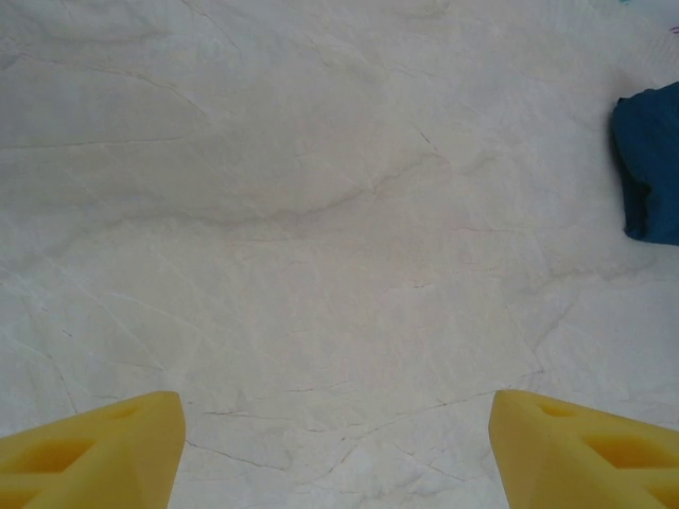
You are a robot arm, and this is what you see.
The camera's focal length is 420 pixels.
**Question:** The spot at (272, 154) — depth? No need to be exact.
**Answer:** 26cm

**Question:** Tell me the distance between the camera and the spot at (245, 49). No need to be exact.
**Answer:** 27cm

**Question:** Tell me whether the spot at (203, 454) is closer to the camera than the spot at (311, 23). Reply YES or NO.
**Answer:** YES

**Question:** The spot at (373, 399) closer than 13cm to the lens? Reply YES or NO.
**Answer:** NO

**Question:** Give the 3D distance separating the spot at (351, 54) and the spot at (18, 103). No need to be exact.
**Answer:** 21cm

